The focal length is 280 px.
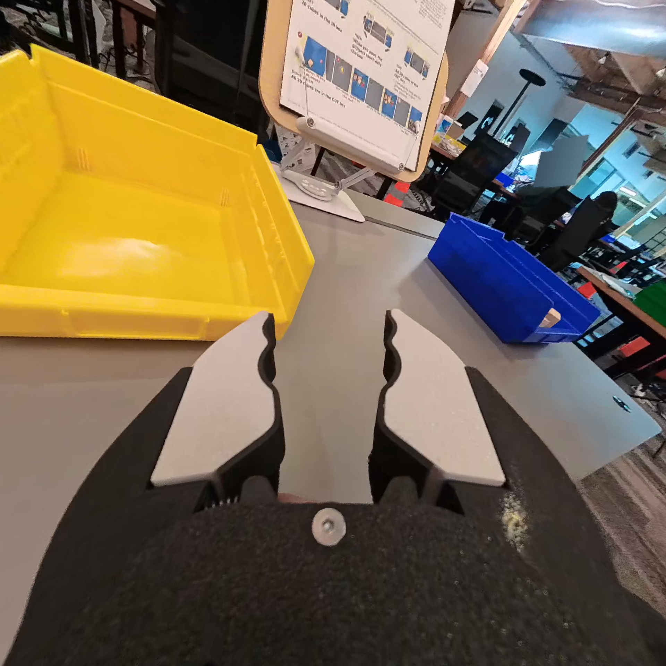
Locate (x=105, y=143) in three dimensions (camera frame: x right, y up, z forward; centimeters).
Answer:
(-26.0, 21.6, 32.0)

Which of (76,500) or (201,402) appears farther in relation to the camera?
(201,402)

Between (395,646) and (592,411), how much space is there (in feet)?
1.98

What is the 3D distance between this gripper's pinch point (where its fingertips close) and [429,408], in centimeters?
7.8

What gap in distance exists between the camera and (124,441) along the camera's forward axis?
0.222 ft

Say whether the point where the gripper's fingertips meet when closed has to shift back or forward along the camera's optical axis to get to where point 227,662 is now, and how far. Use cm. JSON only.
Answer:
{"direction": "back", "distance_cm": 10.7}

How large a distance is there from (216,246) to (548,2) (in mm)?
6874

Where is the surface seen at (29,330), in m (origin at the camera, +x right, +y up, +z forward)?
(-0.180, 0.002, 0.165)

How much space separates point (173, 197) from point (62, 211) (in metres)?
0.13

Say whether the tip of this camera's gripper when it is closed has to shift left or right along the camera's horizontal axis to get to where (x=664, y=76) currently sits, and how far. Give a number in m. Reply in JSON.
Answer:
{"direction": "right", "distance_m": 5.731}

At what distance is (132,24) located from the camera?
263.4 cm

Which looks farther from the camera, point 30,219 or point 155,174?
point 155,174

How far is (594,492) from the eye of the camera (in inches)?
54.96

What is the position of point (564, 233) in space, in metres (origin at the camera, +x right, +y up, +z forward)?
(1.620, 0.696, 1.958)

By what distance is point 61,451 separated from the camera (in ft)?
0.51

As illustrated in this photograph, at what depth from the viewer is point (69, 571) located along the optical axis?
47 millimetres

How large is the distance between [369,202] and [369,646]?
32.62 inches

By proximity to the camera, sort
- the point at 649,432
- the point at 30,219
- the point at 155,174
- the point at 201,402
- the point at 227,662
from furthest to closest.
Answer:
the point at 649,432 → the point at 155,174 → the point at 30,219 → the point at 201,402 → the point at 227,662

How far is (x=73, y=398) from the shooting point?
17.6 cm

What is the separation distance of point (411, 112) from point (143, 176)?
46.8 centimetres

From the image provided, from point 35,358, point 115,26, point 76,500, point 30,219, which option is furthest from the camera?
point 115,26

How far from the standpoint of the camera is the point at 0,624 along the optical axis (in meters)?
0.11

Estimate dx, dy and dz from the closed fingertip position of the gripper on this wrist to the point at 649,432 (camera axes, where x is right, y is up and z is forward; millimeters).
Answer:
(563, -187, 353)

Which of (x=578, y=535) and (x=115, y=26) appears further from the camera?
(x=115, y=26)

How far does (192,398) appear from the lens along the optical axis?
79 millimetres

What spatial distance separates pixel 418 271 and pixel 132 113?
0.49 metres

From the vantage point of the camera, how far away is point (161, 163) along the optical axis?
349mm
